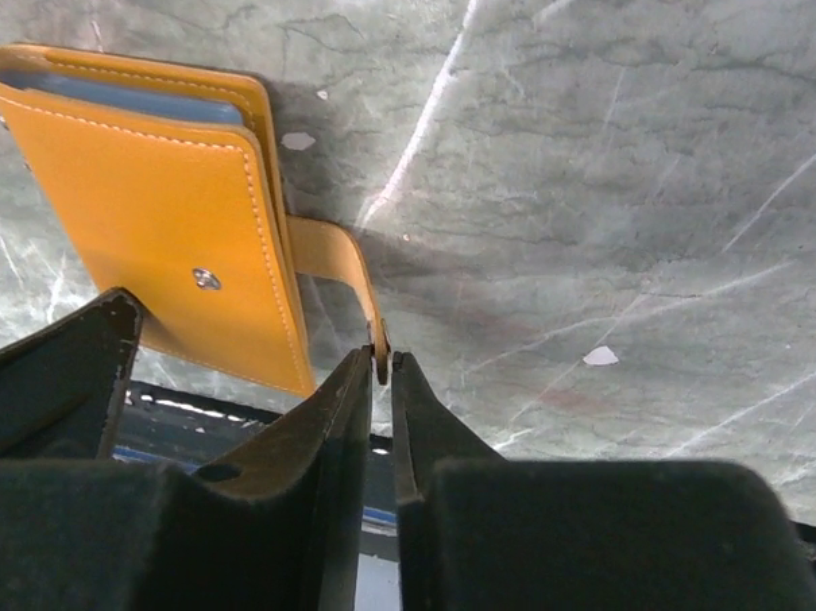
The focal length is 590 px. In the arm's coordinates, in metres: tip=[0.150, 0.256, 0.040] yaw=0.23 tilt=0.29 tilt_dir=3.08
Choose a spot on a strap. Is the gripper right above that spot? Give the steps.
Strap: pixel (325, 247)
Going straight down, the gripper lands at: (411, 277)
Offset right in the image ≈ -0.025 m
Offset up in the image ≈ 0.007 m
Image right, in the arm's axes = (cos(yaw), sin(yaw)) = (cos(0.23), sin(0.23)) = (0.974, 0.228)
Image up, in the arm's axes = (-sin(yaw), cos(yaw)) = (-0.228, 0.974)
Move = offset right · image right + offset up · image up = -0.025 · (0.974, 0.228) + 0.007 · (-0.228, 0.974) = (-0.026, 0.001) m
Target = tip + move = (0.150, 0.256) + (-0.026, 0.001) = (0.124, 0.257) m
Length of the move = √((-0.026)² + 0.001²) = 0.026 m
Lined up (within 0.02 m)? 0.026 ≥ 0.02, so no
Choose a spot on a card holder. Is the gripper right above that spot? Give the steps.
Card holder: pixel (158, 182)
Going straight down, the gripper lands at: (411, 277)
Offset right in the image ≈ -0.056 m
Offset up in the image ≈ 0.038 m
Image right, in the arm's axes = (cos(yaw), sin(yaw)) = (cos(0.23), sin(0.23)) = (0.974, 0.228)
Image up, in the arm's axes = (-sin(yaw), cos(yaw)) = (-0.228, 0.974)
Move = offset right · image right + offset up · image up = -0.056 · (0.974, 0.228) + 0.038 · (-0.228, 0.974) = (-0.063, 0.024) m
Target = tip + move = (0.150, 0.256) + (-0.063, 0.024) = (0.087, 0.280) m
Length of the move = √((-0.063)² + 0.024²) = 0.067 m
Lined up (within 0.02 m)? 0.067 ≥ 0.02, so no
